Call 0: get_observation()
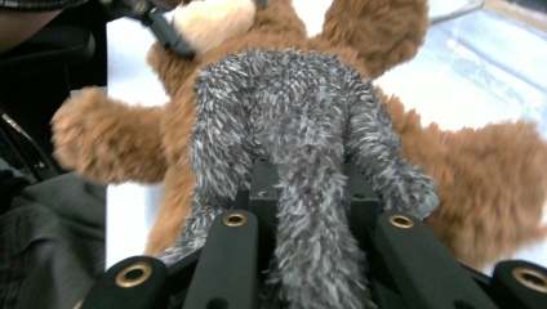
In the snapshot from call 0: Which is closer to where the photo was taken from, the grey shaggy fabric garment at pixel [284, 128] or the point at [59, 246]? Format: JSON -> {"answer": "grey shaggy fabric garment at pixel [284, 128]"}
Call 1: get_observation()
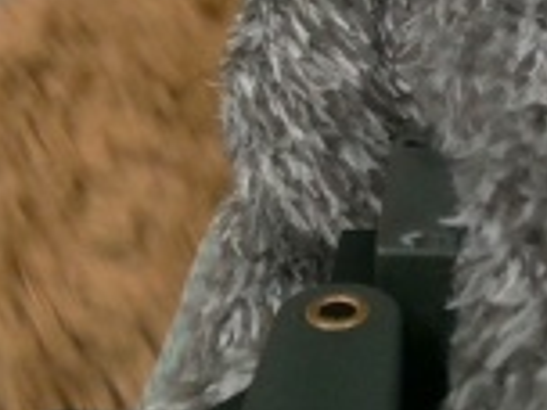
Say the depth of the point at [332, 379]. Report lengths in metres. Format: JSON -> {"answer_m": 0.066}
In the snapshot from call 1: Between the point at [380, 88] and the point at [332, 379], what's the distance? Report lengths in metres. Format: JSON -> {"answer_m": 0.048}
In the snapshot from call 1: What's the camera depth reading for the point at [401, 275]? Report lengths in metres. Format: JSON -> {"answer_m": 0.079}
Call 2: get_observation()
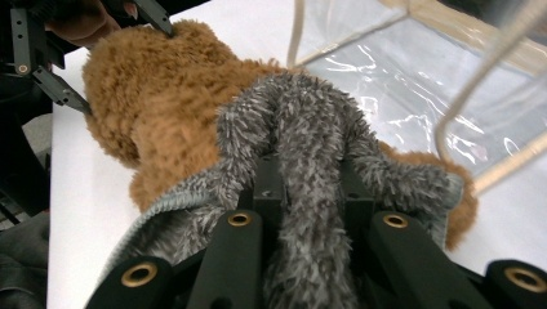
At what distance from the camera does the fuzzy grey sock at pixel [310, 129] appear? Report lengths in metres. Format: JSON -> {"answer_m": 0.089}
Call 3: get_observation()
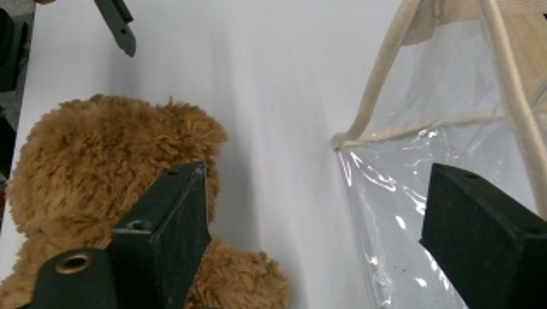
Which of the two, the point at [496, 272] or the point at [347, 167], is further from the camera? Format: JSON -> {"answer": "point at [347, 167]"}
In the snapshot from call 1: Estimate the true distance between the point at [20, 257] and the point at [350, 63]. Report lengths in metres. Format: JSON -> {"answer_m": 0.085}
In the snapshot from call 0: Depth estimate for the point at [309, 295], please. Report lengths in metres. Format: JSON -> {"answer_m": 0.063}
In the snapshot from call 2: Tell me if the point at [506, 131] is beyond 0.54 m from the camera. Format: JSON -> {"answer": false}
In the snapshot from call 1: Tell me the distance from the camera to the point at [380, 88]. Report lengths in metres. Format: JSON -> {"answer_m": 0.103}
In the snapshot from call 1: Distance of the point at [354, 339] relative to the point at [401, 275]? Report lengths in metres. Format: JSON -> {"answer_m": 0.011}
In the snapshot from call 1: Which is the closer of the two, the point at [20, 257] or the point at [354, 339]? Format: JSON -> {"answer": "point at [354, 339]"}
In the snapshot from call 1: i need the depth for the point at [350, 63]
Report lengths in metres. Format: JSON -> {"answer_m": 0.105}
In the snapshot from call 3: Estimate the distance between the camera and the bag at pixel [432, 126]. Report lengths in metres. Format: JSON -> {"answer_m": 0.358}
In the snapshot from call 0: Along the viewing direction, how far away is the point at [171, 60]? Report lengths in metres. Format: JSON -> {"answer_m": 0.209}
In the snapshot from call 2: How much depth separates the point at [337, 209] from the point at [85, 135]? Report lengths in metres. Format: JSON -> {"answer_m": 0.273}
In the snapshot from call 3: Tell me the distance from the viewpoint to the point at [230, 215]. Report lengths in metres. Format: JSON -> {"answer_m": 0.330}
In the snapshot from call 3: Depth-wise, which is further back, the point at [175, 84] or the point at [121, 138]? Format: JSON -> {"answer": "point at [175, 84]"}
